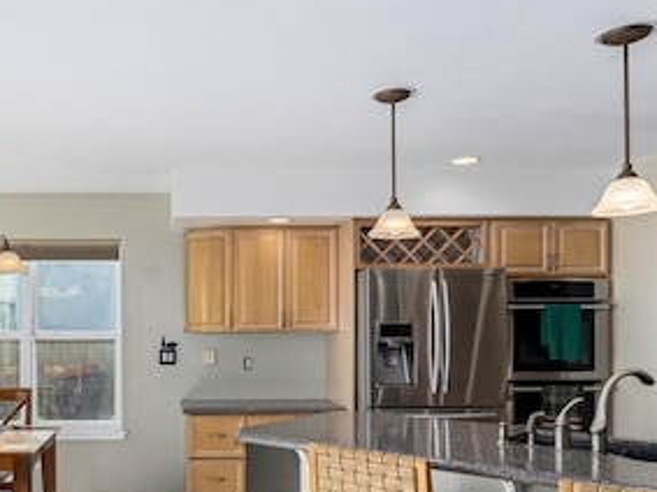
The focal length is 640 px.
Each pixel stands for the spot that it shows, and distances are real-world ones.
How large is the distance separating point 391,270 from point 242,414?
1.37 meters

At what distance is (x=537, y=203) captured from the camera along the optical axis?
4.73m

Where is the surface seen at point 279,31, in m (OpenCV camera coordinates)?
(-0.19, -0.73, 2.35)

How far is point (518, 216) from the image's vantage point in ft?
15.5

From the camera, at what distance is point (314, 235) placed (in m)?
4.66

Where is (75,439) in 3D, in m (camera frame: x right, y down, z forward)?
(-1.88, 1.45, 4.38)

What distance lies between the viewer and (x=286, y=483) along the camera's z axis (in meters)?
4.73

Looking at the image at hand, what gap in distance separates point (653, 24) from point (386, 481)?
179cm

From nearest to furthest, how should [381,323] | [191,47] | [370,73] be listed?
[191,47] → [370,73] → [381,323]

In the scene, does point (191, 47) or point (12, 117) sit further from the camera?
point (12, 117)

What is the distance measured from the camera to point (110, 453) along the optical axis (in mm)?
4457

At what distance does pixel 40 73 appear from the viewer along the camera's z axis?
97.7 inches

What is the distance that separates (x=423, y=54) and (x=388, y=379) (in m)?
2.29

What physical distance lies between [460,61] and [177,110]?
1222 millimetres

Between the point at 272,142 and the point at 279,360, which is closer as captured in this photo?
the point at 272,142

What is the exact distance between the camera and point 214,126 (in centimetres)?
335

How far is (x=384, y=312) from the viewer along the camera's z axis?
4.38m

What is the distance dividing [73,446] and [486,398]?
9.56 ft

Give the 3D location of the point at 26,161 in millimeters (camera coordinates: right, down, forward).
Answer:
(-1840, -539, 3694)

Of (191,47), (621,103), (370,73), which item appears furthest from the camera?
(621,103)

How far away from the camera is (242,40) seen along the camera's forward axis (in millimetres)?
2393

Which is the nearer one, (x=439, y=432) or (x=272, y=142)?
(x=439, y=432)

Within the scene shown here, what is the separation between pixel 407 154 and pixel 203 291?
162 centimetres
